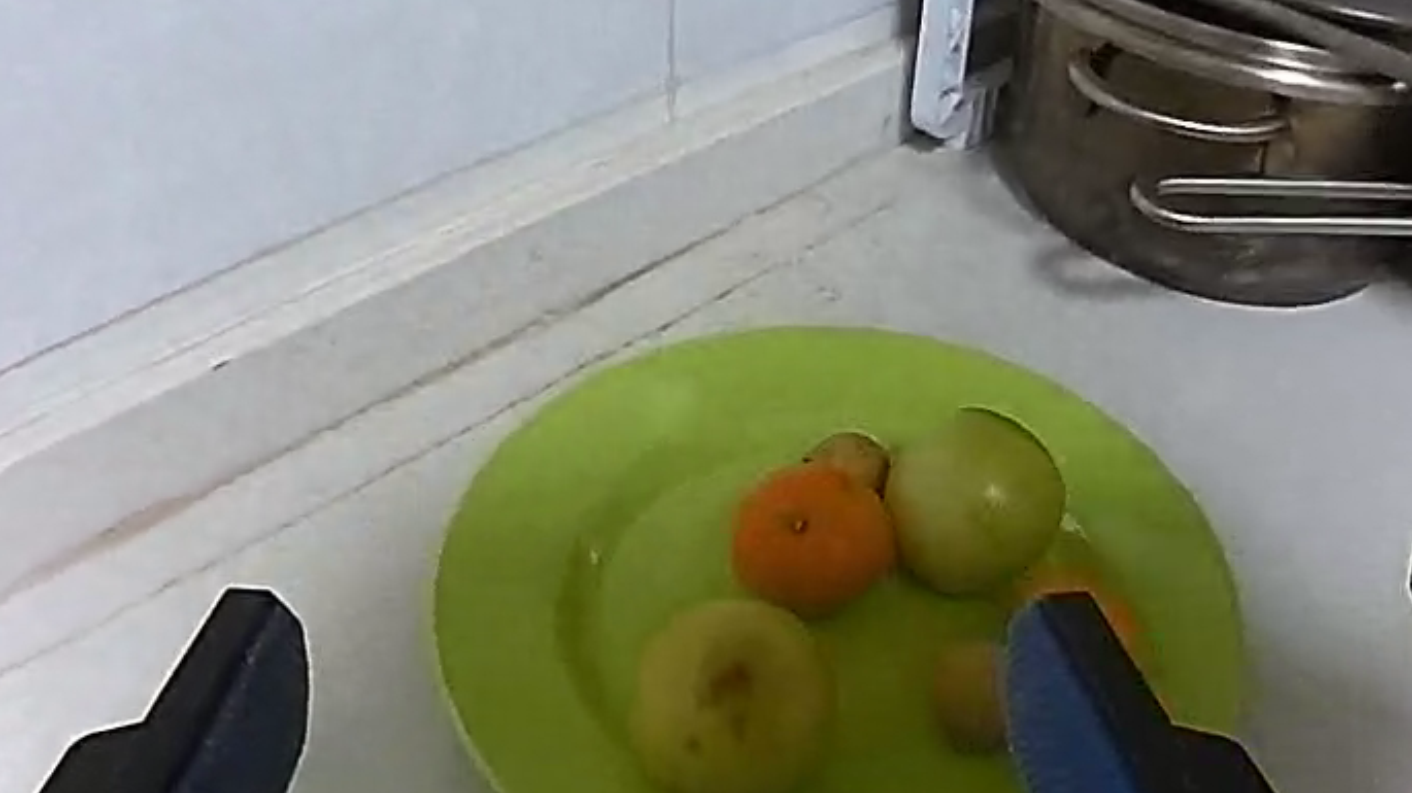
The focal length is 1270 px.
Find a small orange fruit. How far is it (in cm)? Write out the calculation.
Location: (813, 536)
Endpoints: (747, 496), (870, 586)
Size in pixels = √((870 - 747)² + (586 - 496)²) = 152 px
Actual size ≈ 4.0 cm
Distance = focal length · actual size / size in pixels = 1270 · 4.0 / 152 = 33.4 cm
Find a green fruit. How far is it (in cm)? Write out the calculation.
Location: (732, 684)
Endpoints: (633, 687), (830, 720)
Size in pixels = √((830 - 633)² + (720 - 687)²) = 200 px
Actual size ≈ 4.5 cm
Distance = focal length · actual size / size in pixels = 1270 · 4.5 / 200 = 28.6 cm
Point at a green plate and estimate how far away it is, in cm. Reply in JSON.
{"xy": [584, 536], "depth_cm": 35.3}
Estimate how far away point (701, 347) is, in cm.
40.6
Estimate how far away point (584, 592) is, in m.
0.339
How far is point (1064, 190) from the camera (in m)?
0.488
